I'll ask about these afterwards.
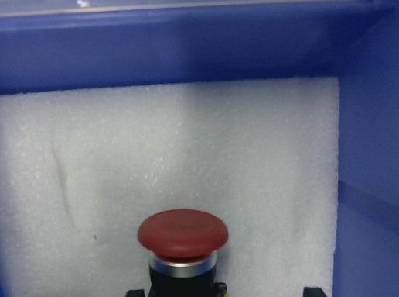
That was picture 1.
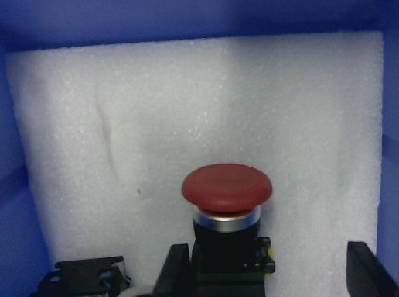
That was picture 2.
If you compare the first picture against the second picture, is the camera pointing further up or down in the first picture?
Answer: Up
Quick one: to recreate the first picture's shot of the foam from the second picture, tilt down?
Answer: No
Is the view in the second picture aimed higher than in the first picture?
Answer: No
